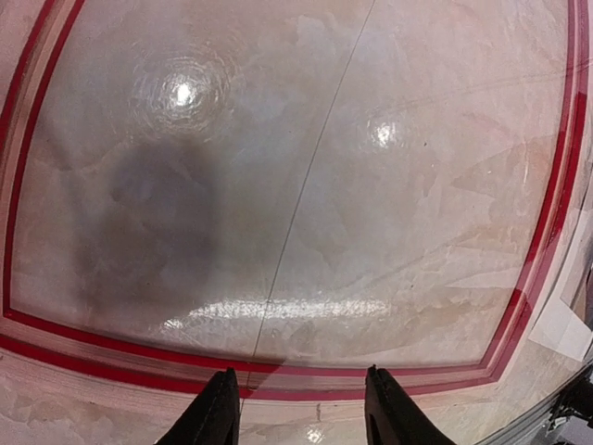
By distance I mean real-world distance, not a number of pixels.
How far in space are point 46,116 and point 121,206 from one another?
4.4cm

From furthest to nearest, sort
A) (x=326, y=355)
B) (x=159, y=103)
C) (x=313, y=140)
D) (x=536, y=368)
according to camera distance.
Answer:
(x=536, y=368) → (x=326, y=355) → (x=313, y=140) → (x=159, y=103)

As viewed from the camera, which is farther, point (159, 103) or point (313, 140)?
point (313, 140)

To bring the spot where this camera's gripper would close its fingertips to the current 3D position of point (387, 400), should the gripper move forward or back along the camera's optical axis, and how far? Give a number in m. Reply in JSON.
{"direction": "back", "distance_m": 0.021}

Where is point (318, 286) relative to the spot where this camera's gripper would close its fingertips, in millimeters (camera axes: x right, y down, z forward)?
(8, -24, 45)

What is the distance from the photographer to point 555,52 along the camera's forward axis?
0.18 meters

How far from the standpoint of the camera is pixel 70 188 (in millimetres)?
95

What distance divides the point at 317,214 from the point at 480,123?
10.9 centimetres

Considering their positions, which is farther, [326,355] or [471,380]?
[471,380]

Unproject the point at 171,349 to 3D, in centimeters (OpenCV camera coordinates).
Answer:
(-5.2, 5.2, 12.1)

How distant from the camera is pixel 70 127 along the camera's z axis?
9.1 cm

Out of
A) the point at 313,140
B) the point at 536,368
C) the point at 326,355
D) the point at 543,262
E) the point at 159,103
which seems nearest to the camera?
the point at 159,103

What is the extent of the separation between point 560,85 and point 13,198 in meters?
0.34

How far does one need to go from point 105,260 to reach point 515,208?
23.0cm

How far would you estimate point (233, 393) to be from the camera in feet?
0.30

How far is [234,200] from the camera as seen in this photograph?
11.8 cm

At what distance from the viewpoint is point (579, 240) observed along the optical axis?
24.7 cm

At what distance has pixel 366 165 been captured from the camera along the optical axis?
0.442ft

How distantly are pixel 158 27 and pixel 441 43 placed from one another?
13.0 centimetres

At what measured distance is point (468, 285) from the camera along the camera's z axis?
0.589 feet

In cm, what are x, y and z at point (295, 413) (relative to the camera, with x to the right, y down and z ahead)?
(-0.1, 8.4, 12.8)

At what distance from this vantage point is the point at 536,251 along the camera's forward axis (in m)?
0.20

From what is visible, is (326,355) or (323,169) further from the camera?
(326,355)

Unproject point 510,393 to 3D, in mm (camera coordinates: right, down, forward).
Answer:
(225, 180, 263)

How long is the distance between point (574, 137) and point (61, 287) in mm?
335

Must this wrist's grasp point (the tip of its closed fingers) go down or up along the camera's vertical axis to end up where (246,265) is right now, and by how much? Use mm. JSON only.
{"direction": "up", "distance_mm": 34}

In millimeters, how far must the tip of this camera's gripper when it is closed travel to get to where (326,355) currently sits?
59
